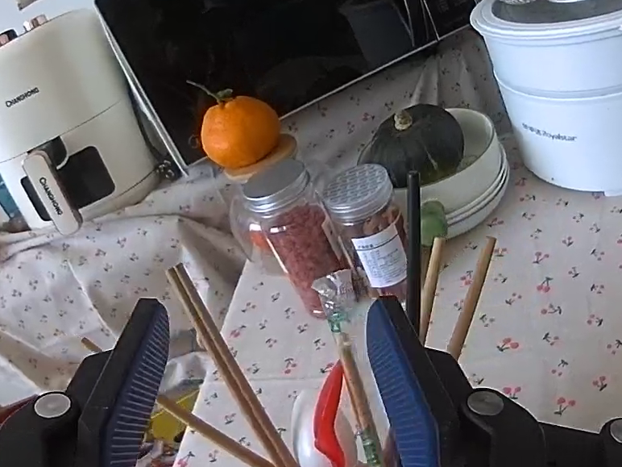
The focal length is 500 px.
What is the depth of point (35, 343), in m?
0.656
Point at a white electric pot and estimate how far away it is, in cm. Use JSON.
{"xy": [604, 86], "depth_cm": 33.9}
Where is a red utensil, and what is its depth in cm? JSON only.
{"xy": [327, 403], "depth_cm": 19.3}
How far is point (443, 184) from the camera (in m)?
0.426
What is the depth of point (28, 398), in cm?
69.3
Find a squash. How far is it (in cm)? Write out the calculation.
Position in the image: (242, 127)
Edge pixels: (201, 123), (278, 140)
Span in the image = sqrt((278 - 201)**2 + (140 - 123)**2) = 79 px
Actual span ~ 8.1 cm
Distance = focal length * actual span / span in the image = 500 * 8.1 / 79 = 51.3 cm
